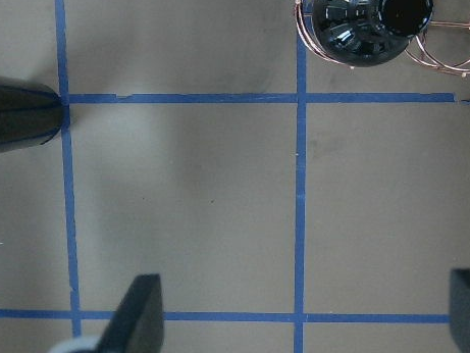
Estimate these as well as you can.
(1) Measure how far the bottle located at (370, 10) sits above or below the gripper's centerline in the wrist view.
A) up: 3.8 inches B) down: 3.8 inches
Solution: A) up: 3.8 inches
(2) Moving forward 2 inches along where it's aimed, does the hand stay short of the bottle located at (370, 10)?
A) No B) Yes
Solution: B) Yes
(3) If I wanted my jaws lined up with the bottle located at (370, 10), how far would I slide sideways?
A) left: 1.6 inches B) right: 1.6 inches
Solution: B) right: 1.6 inches
